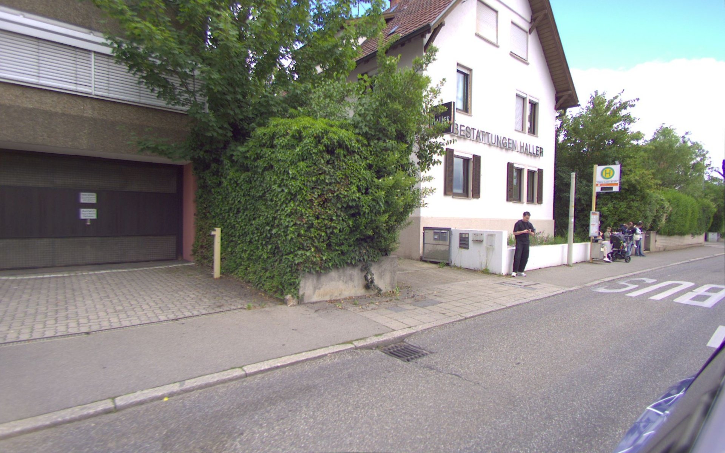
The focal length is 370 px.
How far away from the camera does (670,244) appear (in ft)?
70.6

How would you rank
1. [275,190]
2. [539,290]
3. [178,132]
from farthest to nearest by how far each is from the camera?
[178,132] → [539,290] → [275,190]

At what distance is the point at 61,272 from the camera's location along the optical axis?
839cm

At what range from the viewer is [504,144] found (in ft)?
51.0

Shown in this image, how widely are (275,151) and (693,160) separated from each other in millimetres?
31918

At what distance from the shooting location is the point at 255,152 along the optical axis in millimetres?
7618

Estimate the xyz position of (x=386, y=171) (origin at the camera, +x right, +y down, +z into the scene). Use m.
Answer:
(0.52, -0.89, 6.86)

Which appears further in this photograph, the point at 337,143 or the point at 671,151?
the point at 671,151

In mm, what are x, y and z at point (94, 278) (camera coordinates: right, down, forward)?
(-5391, 1103, 7682)

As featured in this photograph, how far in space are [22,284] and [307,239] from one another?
548 cm

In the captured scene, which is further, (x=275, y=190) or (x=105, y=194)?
(x=105, y=194)

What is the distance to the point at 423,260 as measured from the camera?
12.4 m

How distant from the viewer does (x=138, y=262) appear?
33.2ft

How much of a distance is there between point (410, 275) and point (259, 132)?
4.94 m

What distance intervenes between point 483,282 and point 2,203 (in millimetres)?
11335

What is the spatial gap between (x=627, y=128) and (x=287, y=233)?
19.8 m

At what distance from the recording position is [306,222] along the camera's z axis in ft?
20.5

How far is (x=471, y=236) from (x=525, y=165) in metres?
7.78

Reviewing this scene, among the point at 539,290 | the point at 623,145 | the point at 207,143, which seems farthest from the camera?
the point at 623,145

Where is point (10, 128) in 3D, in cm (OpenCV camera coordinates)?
(-725, -187, 782)

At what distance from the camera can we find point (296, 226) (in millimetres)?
6114

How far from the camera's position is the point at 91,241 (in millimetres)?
9789

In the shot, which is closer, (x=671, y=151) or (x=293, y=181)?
(x=293, y=181)
